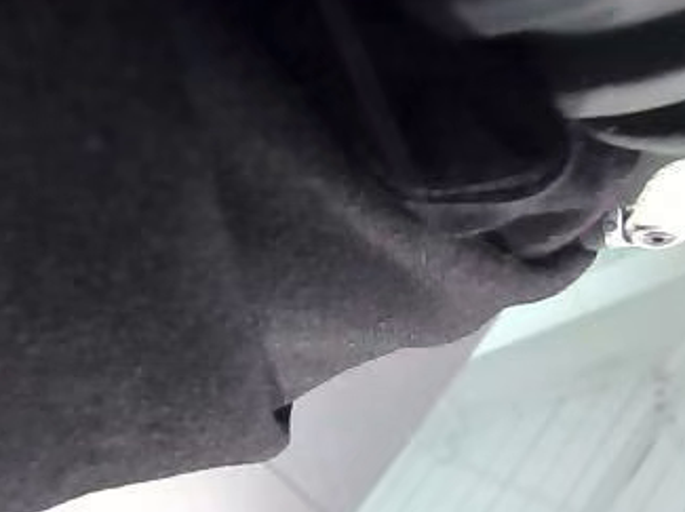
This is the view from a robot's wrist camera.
Input: So how far away from us is pixel x=55, y=178 in this picture?
(A) 3.0cm
(B) 5.5cm
Output: (B)
Input: What distance separates pixel x=95, y=234 from the camera?
(A) 3.2cm
(B) 5.7cm
(C) 1.8cm
(D) 10.3cm
Output: (B)
Input: Depth reading at pixel x=186, y=363?
(A) 6.5cm
(B) 3.7cm
Output: (A)
Input: How far is pixel x=646, y=112 from where the picture was taken?
(A) 10.3cm
(B) 4.4cm
(C) 15.9cm
(D) 6.7cm
Output: (D)
Input: i need the depth for pixel x=420, y=43
(A) 6.3cm
(B) 3.8cm
Output: (A)
Input: Tell me the distance between the camera and pixel x=45, y=397.
(A) 3.5cm
(B) 5.9cm
(C) 9.9cm
Output: (B)
Input: Can you measure pixel x=45, y=397 to pixel x=646, y=112?
(A) 6.6cm
(B) 12.2cm
Output: (A)
Input: Give the depth of pixel x=165, y=9 relative to the camera.
(A) 4.0cm
(B) 8.2cm
(C) 5.7cm
(D) 11.8cm
Output: (C)
